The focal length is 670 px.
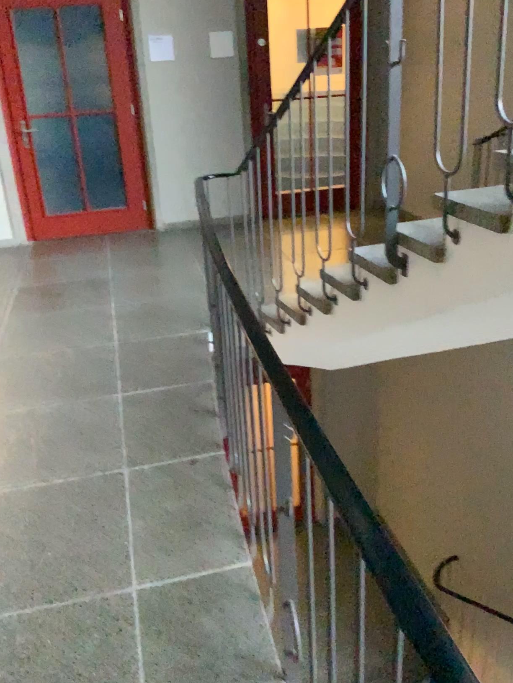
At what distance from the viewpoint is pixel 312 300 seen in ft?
10.7

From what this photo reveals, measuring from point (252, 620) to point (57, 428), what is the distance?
1.49m

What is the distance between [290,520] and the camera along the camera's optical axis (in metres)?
1.65

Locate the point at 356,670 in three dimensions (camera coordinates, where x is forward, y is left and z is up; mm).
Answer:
(1381, -203, -672)

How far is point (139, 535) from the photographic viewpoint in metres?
2.37

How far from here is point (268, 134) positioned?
3.21 metres

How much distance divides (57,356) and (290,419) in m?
2.68

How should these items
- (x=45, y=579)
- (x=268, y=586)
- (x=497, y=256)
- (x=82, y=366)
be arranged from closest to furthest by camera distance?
(x=497, y=256) < (x=268, y=586) < (x=45, y=579) < (x=82, y=366)

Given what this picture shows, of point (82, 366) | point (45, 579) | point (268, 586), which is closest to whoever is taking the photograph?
point (268, 586)

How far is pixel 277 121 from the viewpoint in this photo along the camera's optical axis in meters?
3.11

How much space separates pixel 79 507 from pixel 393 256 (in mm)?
1493

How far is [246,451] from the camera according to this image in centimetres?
221

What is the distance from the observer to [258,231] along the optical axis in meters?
3.65

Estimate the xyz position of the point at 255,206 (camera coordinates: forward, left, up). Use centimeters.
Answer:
(353, 0, 72)

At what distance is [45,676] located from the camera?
1.85 metres

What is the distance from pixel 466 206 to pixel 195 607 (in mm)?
1436

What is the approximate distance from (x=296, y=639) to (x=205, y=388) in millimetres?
1823

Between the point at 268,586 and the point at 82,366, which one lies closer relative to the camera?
the point at 268,586

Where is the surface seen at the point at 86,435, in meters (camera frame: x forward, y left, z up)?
(3.03, 0.77, -0.42)

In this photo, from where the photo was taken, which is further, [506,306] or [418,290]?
[418,290]

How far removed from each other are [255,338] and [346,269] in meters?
0.93

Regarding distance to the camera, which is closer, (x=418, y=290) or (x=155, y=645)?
(x=155, y=645)

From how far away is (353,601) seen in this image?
128cm
